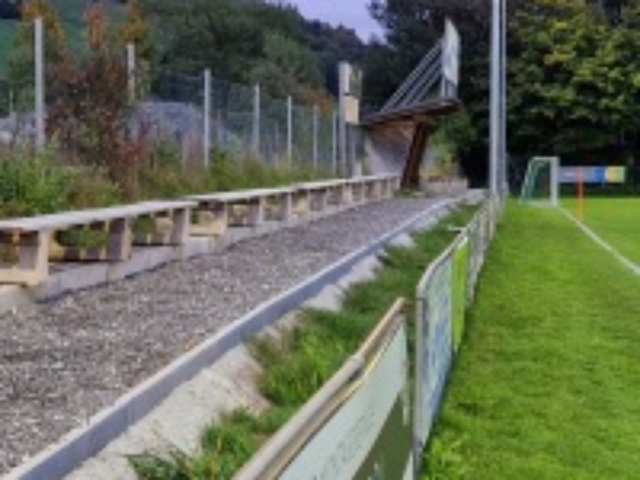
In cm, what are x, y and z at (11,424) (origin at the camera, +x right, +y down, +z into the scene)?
(-134, 81, 556)

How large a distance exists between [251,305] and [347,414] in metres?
6.27

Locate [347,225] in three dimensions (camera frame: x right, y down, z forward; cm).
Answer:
(41, -24, 2131)

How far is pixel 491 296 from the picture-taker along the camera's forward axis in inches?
604

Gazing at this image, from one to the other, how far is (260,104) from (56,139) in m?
12.5

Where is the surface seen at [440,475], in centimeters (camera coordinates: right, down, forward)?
(57, 116, 665)

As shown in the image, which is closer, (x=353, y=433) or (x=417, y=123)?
(x=353, y=433)

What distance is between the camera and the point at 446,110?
41.1 metres

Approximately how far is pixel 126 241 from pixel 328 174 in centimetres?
2170

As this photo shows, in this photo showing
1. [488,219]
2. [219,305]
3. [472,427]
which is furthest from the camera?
[488,219]

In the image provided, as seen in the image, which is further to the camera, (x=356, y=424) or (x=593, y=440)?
(x=593, y=440)

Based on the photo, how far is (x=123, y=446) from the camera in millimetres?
5632

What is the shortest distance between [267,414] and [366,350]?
10.6 feet

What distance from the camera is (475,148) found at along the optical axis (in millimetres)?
69645

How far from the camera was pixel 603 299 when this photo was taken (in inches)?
615

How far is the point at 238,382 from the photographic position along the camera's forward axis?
24.9 feet

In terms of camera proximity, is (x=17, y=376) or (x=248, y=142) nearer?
(x=17, y=376)

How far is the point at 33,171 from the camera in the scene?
12077 millimetres

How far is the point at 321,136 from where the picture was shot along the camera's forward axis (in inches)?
1401

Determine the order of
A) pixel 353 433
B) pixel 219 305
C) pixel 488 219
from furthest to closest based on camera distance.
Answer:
pixel 488 219 > pixel 219 305 > pixel 353 433

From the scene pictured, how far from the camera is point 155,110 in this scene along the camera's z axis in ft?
64.6

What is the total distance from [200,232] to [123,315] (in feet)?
19.8

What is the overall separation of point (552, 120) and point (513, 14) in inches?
287
